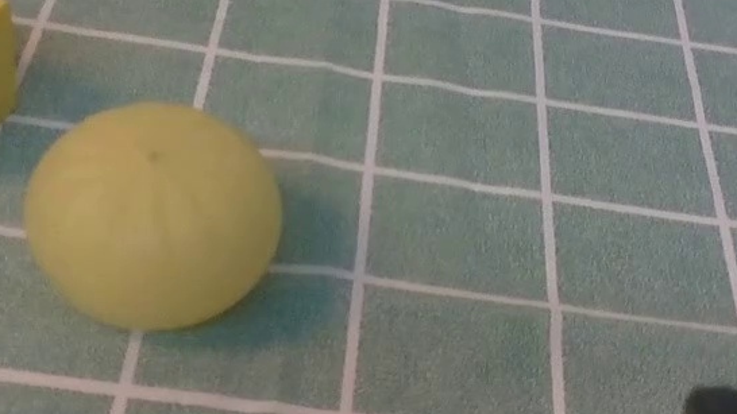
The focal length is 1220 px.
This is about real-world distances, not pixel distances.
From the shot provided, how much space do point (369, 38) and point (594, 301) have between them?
11.1cm

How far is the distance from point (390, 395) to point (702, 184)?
119 mm

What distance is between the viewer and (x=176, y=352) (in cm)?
27.2

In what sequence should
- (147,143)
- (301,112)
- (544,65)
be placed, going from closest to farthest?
1. (147,143)
2. (301,112)
3. (544,65)

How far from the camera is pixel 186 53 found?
13.63 inches

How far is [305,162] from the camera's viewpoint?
321 mm

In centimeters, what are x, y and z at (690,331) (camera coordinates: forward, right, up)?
(29.7, 7.8, -3.0)

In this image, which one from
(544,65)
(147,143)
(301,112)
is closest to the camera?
(147,143)

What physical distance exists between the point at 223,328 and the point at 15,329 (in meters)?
0.045

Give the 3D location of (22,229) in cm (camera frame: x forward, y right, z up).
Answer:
(29.2, -8.2, -0.5)

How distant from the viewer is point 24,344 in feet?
0.880

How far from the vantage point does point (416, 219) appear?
0.312 m

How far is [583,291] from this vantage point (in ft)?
0.989

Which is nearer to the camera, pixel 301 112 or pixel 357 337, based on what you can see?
pixel 357 337

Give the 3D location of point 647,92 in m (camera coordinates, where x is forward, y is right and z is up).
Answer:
(0.362, 0.083, 0.034)

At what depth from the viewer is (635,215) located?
324mm

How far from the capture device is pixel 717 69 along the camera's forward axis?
0.375 metres

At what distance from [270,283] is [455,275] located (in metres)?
0.045

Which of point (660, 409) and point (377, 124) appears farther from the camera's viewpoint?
point (377, 124)

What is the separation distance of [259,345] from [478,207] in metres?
0.074

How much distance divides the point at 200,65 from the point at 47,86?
4.2 cm

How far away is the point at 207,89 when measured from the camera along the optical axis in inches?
13.26
